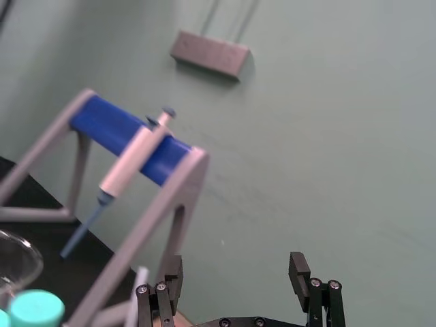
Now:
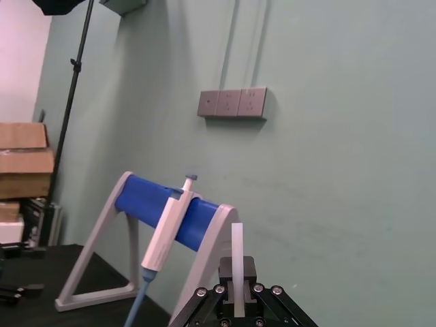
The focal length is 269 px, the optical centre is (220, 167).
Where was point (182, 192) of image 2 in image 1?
[158, 126]
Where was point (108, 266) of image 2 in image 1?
[41, 186]
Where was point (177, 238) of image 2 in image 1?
[142, 169]
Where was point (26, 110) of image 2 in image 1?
out of view
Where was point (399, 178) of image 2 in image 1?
[340, 167]
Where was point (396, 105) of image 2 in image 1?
[357, 103]
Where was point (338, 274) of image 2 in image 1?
[266, 236]
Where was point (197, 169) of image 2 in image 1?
[156, 111]
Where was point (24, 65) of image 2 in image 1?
out of view
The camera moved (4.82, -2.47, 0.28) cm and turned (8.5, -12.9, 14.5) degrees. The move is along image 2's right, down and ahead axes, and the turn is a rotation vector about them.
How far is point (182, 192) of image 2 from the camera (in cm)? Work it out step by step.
Same point in image 1: (158, 126)
Lens distortion: small
Corrected for the turn = (158, 126) rotated by (-8.5, 12.9, -14.5) degrees = (216, 175)
Disparity in x = 216 - 182 = 34 px
Pixels from centre = 216 - 220 = -4 px
Depth = (focal length × move right - pixels from centre × move ahead) / disparity = (269 × 4.82 - (-4) × 0.28) / 34 = (1296.58 - (-1.12)) / 34 = 1297.7 / 34 = 38.2 cm
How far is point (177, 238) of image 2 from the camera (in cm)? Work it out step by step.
Same point in image 1: (142, 169)
Lens distortion: small
Corrected for the turn = (142, 169) rotated by (-8.5, 12.9, -14.5) degrees = (211, 220)
Disparity in x = 211 - 177 = 34 px
Pixels from centre = 211 - 220 = -9 px
Depth = (focal length × move right - pixels from centre × move ahead) / disparity = (269 × 4.82 - (-9) × 0.28) / 34 = (1296.58 - (-2.52)) / 34 = 1299.1 / 34 = 38.2 cm
